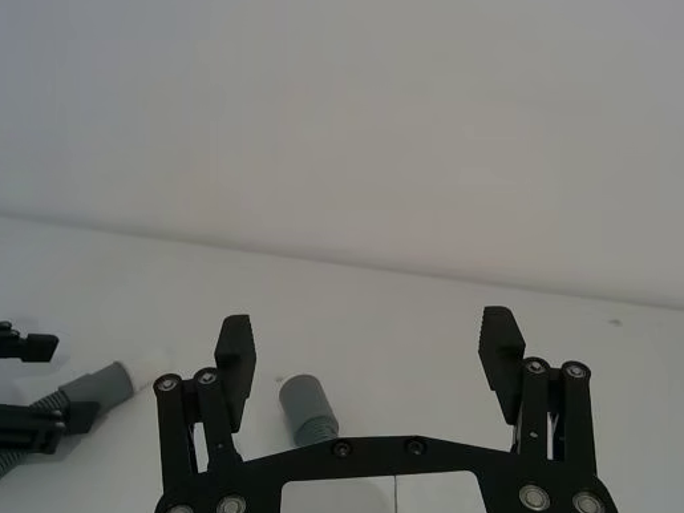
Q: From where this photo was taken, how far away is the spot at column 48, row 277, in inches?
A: That's 16.5 in.
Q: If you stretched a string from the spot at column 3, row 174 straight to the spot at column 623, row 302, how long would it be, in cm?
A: ~55.7 cm
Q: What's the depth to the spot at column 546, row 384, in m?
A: Around 0.143 m.
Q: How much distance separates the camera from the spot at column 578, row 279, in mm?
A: 417 mm.
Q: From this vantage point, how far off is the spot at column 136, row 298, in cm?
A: Its depth is about 40.0 cm.
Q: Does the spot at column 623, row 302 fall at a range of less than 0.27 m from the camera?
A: no
